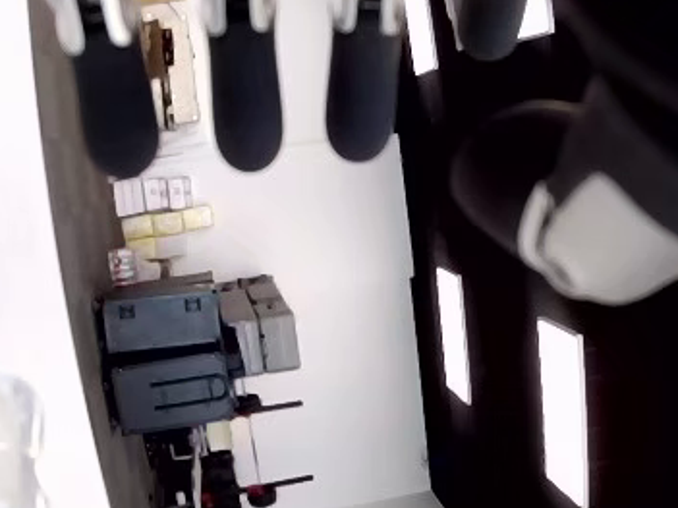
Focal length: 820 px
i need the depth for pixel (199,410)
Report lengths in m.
4.361 m

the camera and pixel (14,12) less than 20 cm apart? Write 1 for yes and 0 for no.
0

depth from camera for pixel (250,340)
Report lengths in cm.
458.7 cm

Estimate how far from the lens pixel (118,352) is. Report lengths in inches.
170.2 in

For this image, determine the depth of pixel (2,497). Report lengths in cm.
12.9 cm

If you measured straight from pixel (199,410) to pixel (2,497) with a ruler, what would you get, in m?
4.367 m

